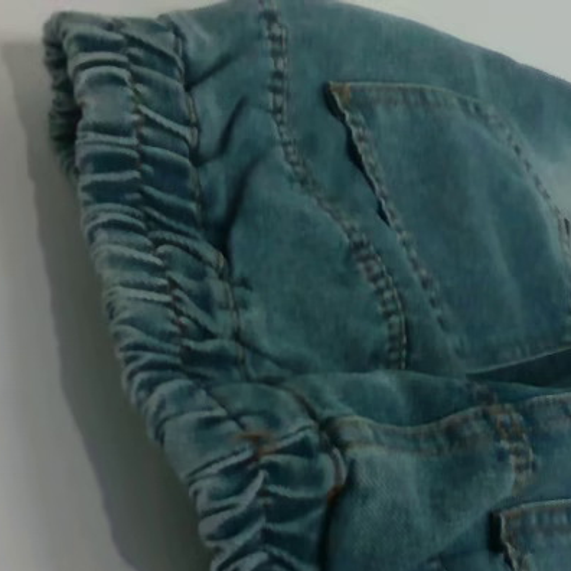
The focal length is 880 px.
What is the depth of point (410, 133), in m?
0.336
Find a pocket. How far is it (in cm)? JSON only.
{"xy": [470, 209], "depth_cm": 34.3}
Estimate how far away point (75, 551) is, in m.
0.203
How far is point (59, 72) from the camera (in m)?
0.240
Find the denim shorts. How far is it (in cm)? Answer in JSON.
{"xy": [410, 273], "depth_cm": 28.4}
